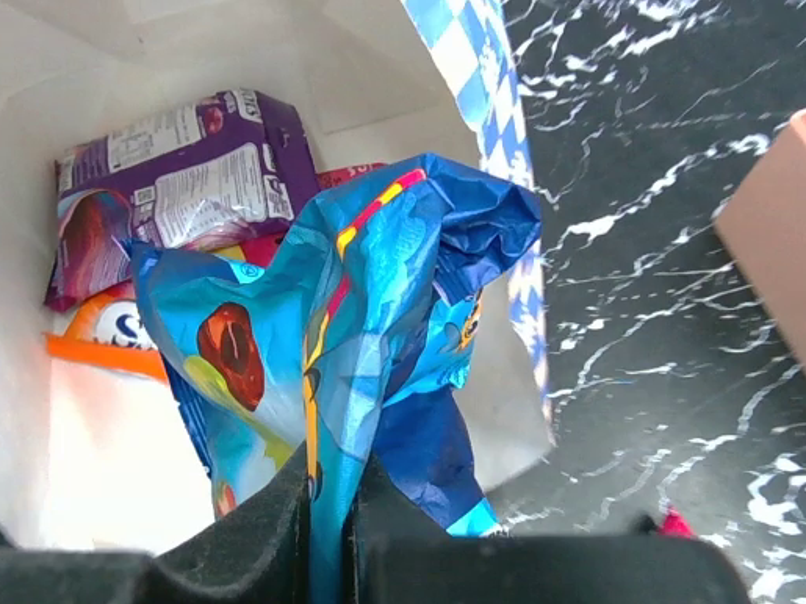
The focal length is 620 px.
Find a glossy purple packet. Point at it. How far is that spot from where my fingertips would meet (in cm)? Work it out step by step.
Where the fingertips would meet: pixel (332, 447), depth ≈ 14.9 cm
Glossy purple packet: pixel (213, 172), depth ≈ 35.1 cm
Forward = object depth - fingertip depth = 35.1 - 14.9 = 20.2 cm
Right of the fingertips ≈ -7.9 cm
Down from the fingertips ≈ -13.4 cm
Total distance = √(forward² + right² + down²) = √(20.2² + (-7.9)² + (-13.4)²) = 25.5 cm
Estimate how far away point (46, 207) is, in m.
0.39
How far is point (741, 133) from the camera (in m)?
0.40
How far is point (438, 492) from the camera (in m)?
0.15
